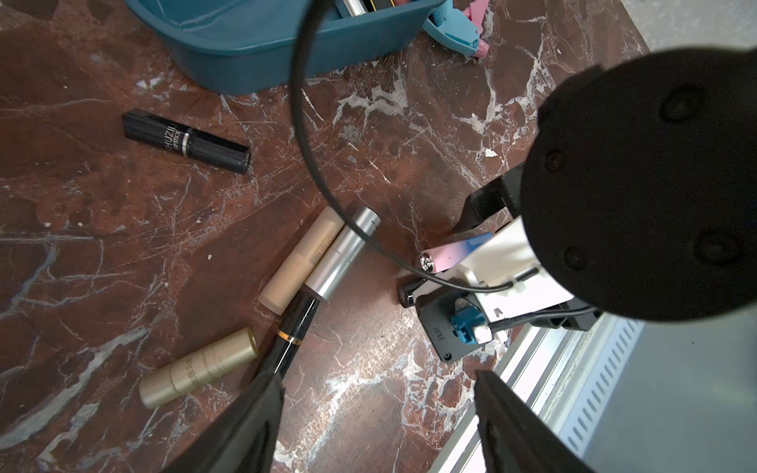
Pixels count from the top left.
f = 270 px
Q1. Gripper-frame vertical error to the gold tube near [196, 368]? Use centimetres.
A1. Down 5.7 cm

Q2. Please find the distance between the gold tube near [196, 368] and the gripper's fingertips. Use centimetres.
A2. 13.7 cm

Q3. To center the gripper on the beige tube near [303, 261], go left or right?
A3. Left

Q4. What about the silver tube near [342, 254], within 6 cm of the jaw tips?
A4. No

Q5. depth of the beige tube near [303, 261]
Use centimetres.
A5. 19.7 cm

